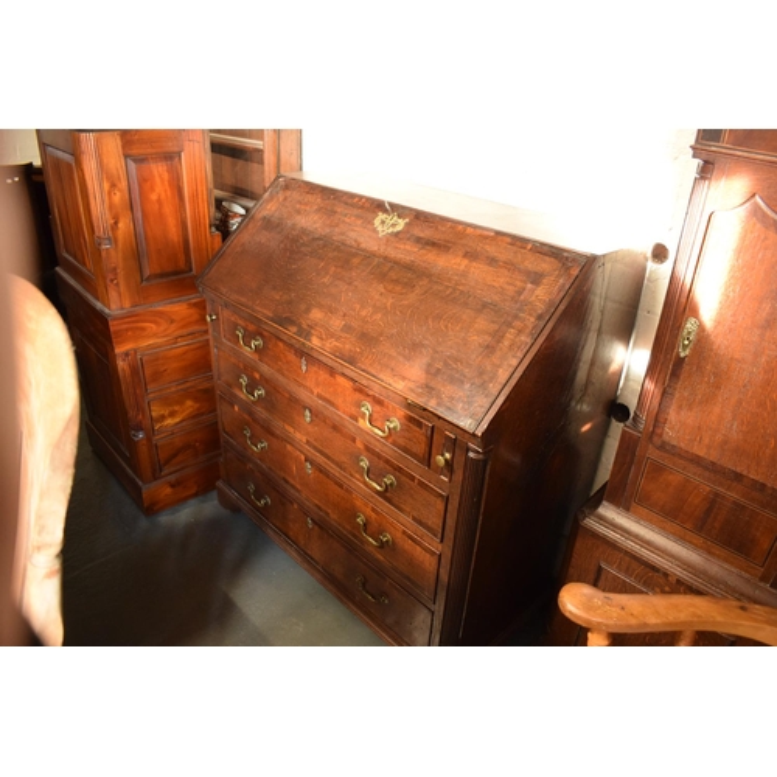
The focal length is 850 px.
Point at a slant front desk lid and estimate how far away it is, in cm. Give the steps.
Location: (398, 291)
Endpoints: (227, 241), (541, 334)
Span in the image = √((541 - 227)² + (334 - 241)²) = 327 px
Physical span ≈ 75.8 cm
Depth = focal length × physical span / span in the image = 850 × 75.8 / 327 = 197.0 cm
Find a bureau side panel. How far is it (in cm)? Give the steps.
Location: (543, 462)
Endpoints: (487, 642), (602, 260)
Span in the image = √((602 - 487)² + (642 - 260)²) = 399 px
Physical span ≈ 96.3 cm
Depth = focal length × physical span / span in the image = 850 × 96.3 / 399 = 205.2 cm
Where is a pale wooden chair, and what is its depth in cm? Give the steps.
Location: (44, 452)
Endpoints: (28, 282), (47, 645)
Span in the image = √((47 - 28)² + (645 - 282)²) = 363 px
Physical span ≈ 49.7 cm
Depth = focal length × physical span / span in the image = 850 × 49.7 / 363 = 116.4 cm
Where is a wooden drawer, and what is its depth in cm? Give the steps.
Location: (347, 462)
Endpoints: (221, 420), (445, 510)
Span in the image = √((445 - 221)² + (510 - 420)²) = 241 px
Physical span ≈ 59.7 cm
Depth = focal length × physical span / span in the image = 850 × 59.7 / 241 = 210.6 cm
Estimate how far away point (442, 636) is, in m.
2.06
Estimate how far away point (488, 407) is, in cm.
174.9
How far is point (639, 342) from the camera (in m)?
2.14
